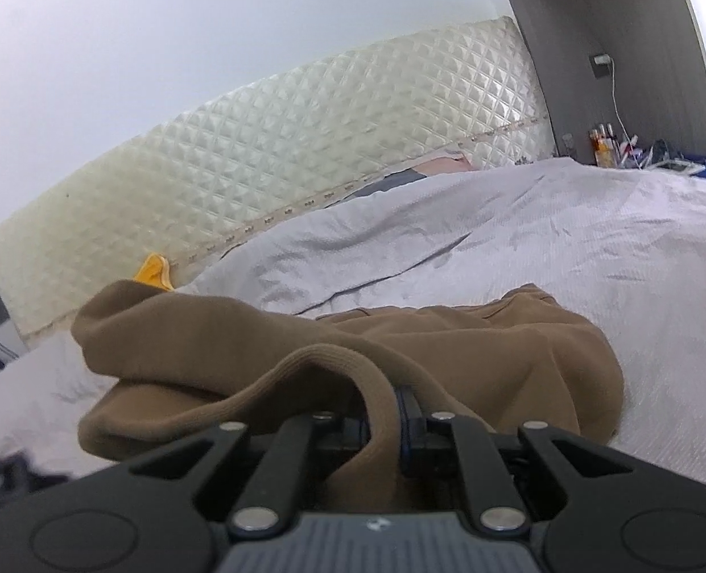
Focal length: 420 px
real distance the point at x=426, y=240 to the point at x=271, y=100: 60.9 centimetres
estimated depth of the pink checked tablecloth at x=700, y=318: not in view
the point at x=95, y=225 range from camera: 103.8 centimetres
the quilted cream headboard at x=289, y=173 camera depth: 111.6 centimetres
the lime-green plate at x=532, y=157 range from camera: lime-green plate not found
